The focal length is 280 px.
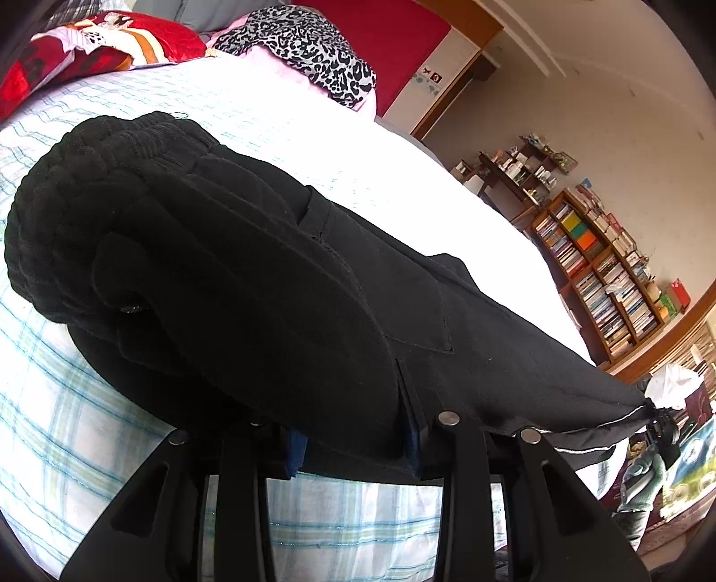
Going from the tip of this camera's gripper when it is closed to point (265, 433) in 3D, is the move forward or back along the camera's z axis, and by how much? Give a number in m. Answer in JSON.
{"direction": "back", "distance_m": 0.063}

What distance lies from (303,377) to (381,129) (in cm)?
71.5

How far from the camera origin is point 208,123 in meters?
0.238

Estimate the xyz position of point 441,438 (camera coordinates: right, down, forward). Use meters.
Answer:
(0.025, 0.042, 0.070)

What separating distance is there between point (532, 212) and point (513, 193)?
460mm

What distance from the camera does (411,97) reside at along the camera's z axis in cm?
303.5

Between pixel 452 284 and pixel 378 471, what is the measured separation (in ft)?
0.632

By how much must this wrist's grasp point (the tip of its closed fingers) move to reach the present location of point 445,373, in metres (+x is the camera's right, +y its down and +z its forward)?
(0.065, 0.021, 0.051)

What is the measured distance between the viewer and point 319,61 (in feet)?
2.346

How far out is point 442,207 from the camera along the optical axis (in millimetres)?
545

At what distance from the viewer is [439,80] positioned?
2877 millimetres

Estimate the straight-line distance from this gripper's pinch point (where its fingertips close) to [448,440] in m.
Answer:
0.069

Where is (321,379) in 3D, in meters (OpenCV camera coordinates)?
(-0.009, 0.024, 0.074)

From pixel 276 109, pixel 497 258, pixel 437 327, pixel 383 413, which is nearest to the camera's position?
pixel 383 413

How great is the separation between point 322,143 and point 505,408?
1.438 feet

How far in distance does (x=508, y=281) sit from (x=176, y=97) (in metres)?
0.639

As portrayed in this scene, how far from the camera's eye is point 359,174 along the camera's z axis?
1.293 feet

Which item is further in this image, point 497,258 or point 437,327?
point 497,258

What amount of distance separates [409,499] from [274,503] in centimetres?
7.3

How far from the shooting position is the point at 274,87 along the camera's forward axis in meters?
0.451

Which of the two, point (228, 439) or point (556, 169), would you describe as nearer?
point (228, 439)

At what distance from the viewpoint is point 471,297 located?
0.867ft

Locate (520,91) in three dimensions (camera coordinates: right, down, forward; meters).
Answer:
(2.665, -3.271, 2.884)

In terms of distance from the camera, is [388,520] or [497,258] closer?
[388,520]

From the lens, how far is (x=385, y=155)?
1.804ft

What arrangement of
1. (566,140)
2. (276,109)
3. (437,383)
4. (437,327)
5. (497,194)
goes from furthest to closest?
(497,194)
(566,140)
(276,109)
(437,327)
(437,383)

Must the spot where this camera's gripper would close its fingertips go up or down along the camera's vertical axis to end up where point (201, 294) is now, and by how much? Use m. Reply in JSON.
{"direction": "up", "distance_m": 0.035}
